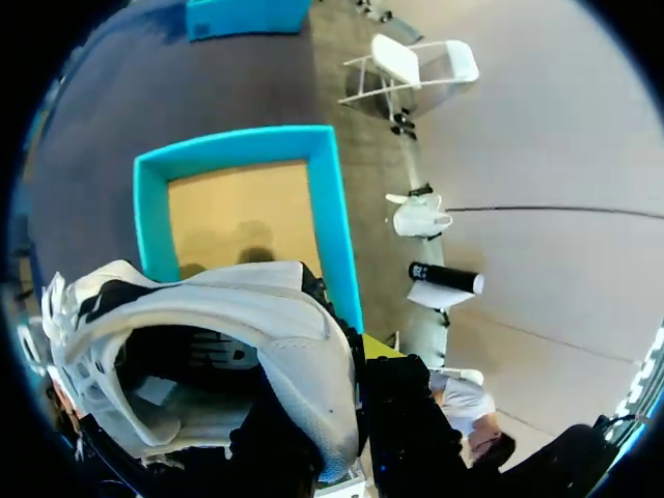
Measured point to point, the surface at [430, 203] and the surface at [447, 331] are 3.9 ft apart.
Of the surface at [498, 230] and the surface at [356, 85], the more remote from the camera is the surface at [356, 85].
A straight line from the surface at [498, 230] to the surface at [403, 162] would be 2.7 ft long.
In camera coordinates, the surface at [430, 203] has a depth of 4.3 ft.
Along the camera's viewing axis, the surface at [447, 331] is 5.8 ft out.
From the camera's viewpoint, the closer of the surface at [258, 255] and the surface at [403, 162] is the surface at [258, 255].
